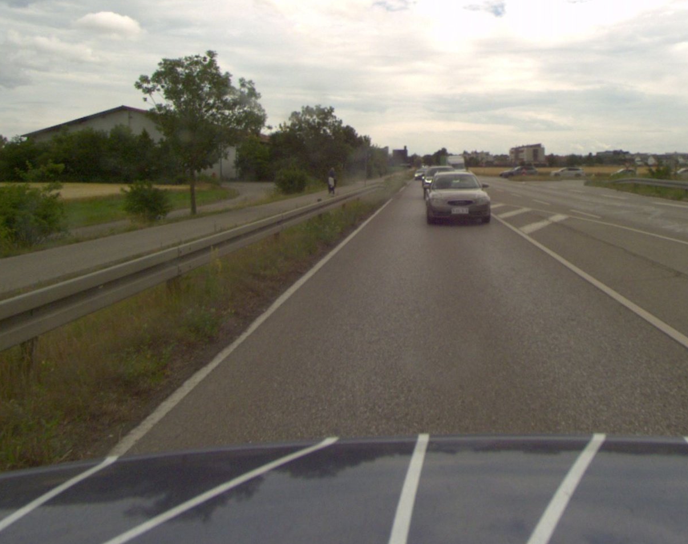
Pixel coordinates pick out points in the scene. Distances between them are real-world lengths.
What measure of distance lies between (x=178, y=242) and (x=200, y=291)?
7.31 metres

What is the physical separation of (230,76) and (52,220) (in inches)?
435

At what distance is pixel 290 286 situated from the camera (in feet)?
25.3

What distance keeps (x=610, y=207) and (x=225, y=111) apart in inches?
605

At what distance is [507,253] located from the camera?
9.68 meters

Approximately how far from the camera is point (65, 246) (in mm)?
13847

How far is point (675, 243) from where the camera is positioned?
9644 millimetres

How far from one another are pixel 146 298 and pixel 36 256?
28.9 feet

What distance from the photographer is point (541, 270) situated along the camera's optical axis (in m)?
7.88

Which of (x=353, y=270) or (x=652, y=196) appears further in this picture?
(x=652, y=196)

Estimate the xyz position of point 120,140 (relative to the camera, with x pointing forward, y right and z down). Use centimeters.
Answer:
(5927, -2375, -1464)

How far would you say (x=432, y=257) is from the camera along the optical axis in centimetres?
953

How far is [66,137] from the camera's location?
62.0m

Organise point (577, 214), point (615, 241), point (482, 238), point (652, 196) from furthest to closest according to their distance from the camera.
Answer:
point (652, 196)
point (577, 214)
point (482, 238)
point (615, 241)

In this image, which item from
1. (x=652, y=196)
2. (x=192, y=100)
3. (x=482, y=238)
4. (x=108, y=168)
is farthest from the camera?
(x=108, y=168)

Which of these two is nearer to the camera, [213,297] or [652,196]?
[213,297]

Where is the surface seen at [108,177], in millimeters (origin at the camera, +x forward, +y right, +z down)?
(60966, -25250, -10815)

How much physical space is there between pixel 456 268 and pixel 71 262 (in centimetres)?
783

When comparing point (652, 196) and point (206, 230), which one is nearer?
point (206, 230)

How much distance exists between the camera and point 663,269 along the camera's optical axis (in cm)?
746

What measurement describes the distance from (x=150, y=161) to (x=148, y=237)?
47.9 metres

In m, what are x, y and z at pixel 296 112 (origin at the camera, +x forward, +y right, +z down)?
(54.42, -4.78, -16.87)

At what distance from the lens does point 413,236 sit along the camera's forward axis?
41.7 feet
